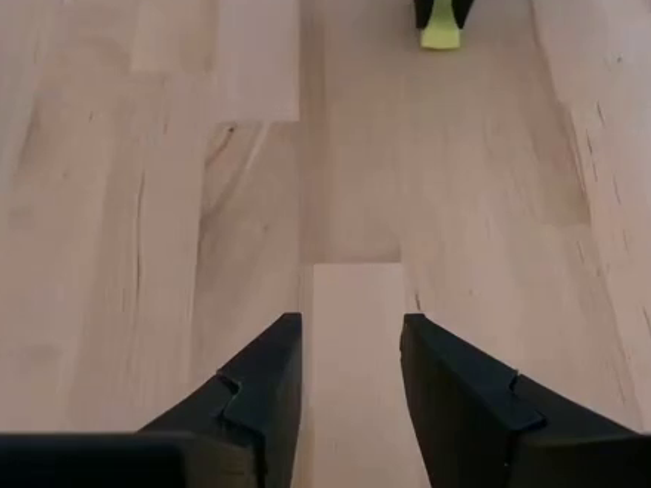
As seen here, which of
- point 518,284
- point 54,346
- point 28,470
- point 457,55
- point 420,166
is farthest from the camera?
point 457,55

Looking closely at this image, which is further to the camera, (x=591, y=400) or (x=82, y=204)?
(x=82, y=204)

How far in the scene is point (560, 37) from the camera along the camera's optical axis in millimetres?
279

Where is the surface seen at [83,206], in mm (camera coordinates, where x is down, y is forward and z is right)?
(-18, 220, -113)

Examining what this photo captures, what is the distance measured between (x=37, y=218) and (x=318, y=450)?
0.532 ft

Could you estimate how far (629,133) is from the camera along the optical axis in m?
0.254

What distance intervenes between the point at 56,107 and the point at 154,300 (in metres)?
0.121

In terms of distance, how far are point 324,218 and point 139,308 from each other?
0.091 meters

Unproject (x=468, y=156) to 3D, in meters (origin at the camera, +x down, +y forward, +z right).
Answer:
(-0.044, 0.243, 0.071)

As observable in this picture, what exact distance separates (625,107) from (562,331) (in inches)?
5.35

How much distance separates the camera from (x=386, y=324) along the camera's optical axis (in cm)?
20.6

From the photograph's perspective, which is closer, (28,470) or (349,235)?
(28,470)

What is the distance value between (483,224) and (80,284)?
7.24 inches

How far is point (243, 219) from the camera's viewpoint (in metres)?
0.222

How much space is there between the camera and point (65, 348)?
7.62 inches

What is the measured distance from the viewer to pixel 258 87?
9.99 inches

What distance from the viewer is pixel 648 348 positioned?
0.208m

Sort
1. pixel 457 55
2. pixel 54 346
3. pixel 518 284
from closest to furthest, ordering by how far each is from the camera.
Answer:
1. pixel 54 346
2. pixel 518 284
3. pixel 457 55

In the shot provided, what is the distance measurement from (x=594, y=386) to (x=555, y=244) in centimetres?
6.4

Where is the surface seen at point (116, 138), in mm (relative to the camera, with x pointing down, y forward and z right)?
(-53, 236, -104)

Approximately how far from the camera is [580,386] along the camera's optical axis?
20.0 cm

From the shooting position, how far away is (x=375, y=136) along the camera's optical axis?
245mm

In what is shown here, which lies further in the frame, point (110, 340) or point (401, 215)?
point (401, 215)
